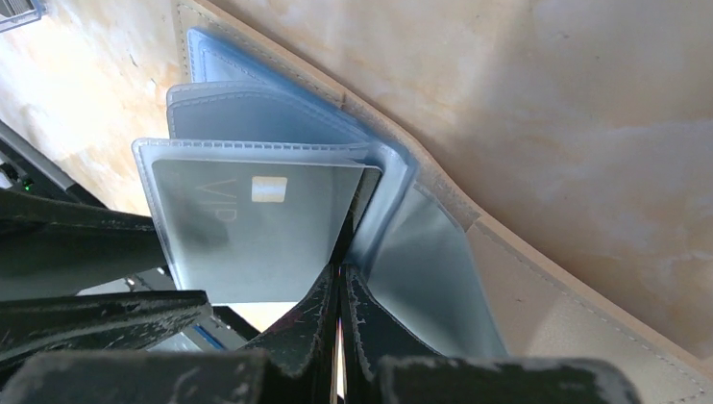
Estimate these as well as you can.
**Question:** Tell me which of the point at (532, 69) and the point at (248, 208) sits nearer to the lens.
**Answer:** The point at (532, 69).

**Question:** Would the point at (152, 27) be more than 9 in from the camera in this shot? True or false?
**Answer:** False.

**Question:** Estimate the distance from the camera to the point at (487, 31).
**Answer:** 3.0 in.

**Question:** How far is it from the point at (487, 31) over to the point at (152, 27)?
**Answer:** 4.6 in.

